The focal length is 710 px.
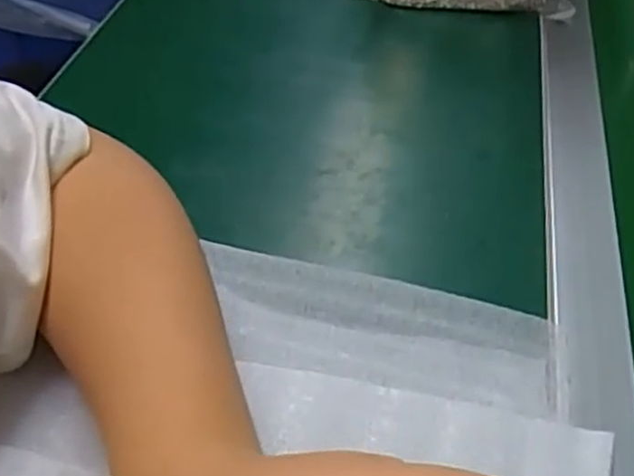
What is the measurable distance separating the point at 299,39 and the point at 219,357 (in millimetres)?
370

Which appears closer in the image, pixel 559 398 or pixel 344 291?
pixel 559 398

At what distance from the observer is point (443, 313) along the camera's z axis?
36.5cm

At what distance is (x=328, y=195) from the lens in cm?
43.5

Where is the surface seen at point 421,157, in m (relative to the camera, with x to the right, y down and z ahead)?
(0.069, -0.052, 0.461)

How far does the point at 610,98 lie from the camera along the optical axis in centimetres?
179.2

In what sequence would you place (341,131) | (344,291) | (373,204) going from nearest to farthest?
(344,291), (373,204), (341,131)

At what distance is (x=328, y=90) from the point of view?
1.706 feet

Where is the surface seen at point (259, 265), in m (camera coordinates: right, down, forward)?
(-0.031, 0.015, 0.389)

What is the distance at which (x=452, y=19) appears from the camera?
601 millimetres

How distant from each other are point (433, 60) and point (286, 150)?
171 millimetres

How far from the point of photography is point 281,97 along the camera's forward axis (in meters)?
0.518

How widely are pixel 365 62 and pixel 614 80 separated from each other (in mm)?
1390

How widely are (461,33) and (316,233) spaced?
277 millimetres

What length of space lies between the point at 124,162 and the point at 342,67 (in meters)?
0.250

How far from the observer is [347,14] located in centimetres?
60.3

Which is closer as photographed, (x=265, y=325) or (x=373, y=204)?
(x=265, y=325)

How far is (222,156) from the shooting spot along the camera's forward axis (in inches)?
18.31

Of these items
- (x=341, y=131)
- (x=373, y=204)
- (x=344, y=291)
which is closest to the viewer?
(x=344, y=291)

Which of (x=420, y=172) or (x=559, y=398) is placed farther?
(x=420, y=172)

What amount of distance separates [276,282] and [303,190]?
82 mm

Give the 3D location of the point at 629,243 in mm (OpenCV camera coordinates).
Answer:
(828, 15, 1865)

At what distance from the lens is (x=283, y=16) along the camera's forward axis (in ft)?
1.978
